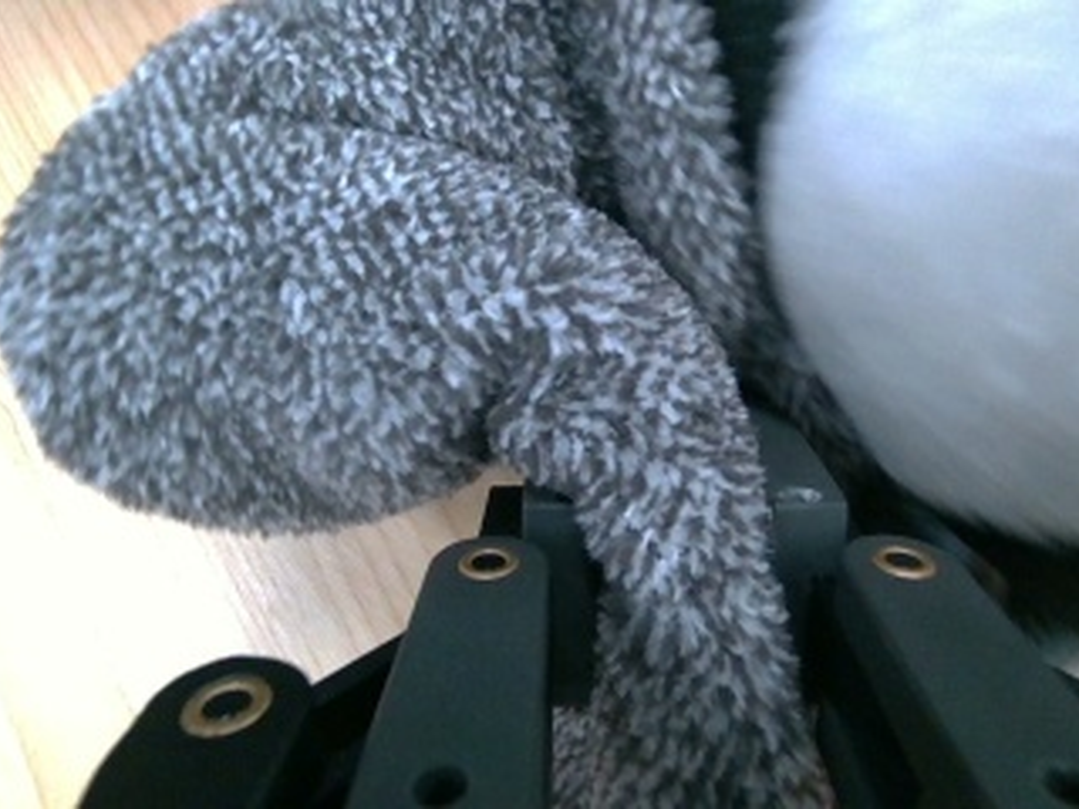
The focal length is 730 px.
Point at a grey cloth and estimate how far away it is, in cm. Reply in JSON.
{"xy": [375, 271], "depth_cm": 8.0}
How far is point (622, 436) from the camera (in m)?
0.076
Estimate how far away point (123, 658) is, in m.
0.134
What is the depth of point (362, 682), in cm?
6.8
